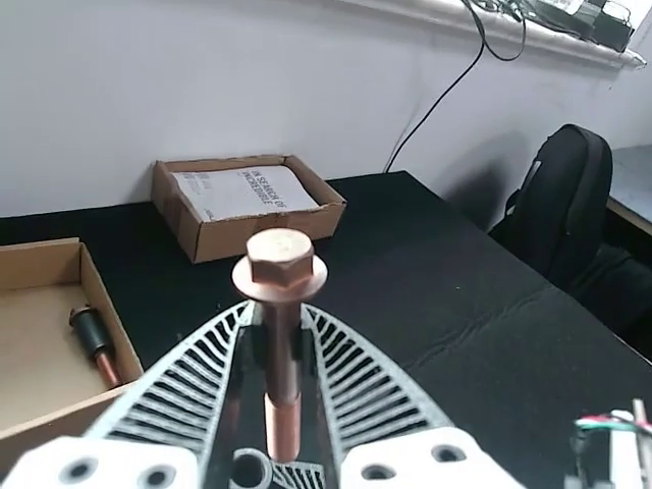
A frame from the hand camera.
Prompt: From this vantage point, how far off is the spot at pixel (x=113, y=186), in cm?
Response: 48.5

Prompt: From this vantage point, how far off is the spot at pixel (x=29, y=23), in cm?
Response: 35.1

Prompt: From this vantage point, how far off is the bolt near (x=280, y=267), in cm?
Response: 10.6

Prompt: From this vantage point, how far off is the spot at pixel (x=157, y=230), in cm?
Response: 51.2

Prompt: From this vantage point, how far off is the spot at pixel (x=444, y=30), in cm?
Response: 65.1

Prompt: From this vantage point, how far off is the spot at pixel (x=430, y=101), in cm?
Response: 73.1

Prompt: Need depth of the spot at pixel (x=554, y=409) from the camera. Report lengths in cm.
Response: 46.1

